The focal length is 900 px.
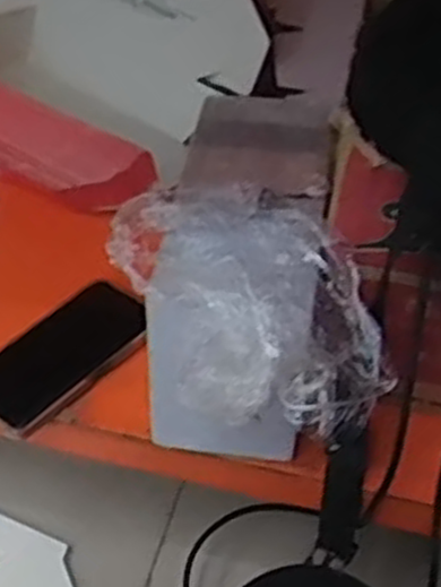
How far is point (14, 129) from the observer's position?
0.81 meters

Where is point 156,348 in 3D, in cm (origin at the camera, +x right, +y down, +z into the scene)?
(-4.1, 3.6, 57.9)

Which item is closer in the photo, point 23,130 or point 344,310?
point 344,310

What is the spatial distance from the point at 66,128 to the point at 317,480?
0.36 meters

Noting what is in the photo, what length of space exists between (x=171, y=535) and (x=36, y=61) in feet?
1.61

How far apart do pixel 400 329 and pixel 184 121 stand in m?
0.35

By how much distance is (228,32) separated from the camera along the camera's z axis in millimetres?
818

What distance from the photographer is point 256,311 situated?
54.5 cm

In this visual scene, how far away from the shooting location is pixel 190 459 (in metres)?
0.67

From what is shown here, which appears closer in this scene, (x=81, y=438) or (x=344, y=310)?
(x=344, y=310)

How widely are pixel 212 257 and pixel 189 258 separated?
0.051 ft

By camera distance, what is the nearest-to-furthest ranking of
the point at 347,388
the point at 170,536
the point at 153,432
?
the point at 347,388, the point at 153,432, the point at 170,536

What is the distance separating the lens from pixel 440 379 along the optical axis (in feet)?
2.13

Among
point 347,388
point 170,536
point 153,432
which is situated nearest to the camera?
point 347,388

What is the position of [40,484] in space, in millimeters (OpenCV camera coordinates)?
(-172, 182, 838)

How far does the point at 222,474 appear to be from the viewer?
2.194ft

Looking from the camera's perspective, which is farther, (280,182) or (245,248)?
(280,182)

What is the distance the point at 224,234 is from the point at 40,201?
1.019 feet

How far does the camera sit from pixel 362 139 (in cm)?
54.0

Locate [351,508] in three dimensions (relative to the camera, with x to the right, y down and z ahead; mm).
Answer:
(97, 160, 666)

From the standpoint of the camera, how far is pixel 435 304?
0.59 meters

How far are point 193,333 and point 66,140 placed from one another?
11.64 inches

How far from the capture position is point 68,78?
3.028 ft
